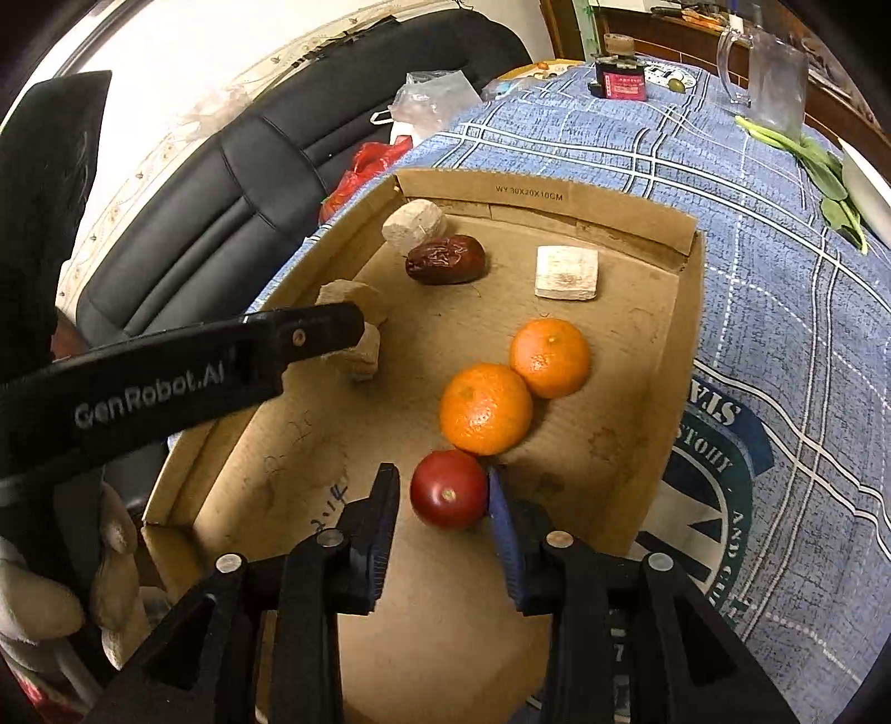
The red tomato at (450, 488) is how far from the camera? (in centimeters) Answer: 11.0 cm.
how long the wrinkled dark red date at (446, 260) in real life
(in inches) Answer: 1.8 in.
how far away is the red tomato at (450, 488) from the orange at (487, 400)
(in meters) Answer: 0.033 m.
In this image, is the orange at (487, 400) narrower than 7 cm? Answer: Yes.
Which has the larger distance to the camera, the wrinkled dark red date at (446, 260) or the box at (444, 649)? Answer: The wrinkled dark red date.
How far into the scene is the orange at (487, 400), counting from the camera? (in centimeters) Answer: 12.0 cm.
